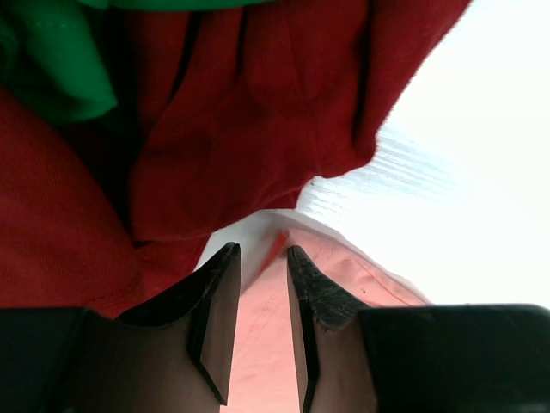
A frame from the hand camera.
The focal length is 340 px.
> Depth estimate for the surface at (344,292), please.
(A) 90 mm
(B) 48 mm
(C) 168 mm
A
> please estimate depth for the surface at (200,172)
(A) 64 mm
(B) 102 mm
B
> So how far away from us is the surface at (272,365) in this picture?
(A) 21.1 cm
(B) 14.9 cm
A
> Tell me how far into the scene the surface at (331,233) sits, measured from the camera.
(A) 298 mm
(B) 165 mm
B
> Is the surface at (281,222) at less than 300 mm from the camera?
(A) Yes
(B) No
A
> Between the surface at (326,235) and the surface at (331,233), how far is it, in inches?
0.1 in
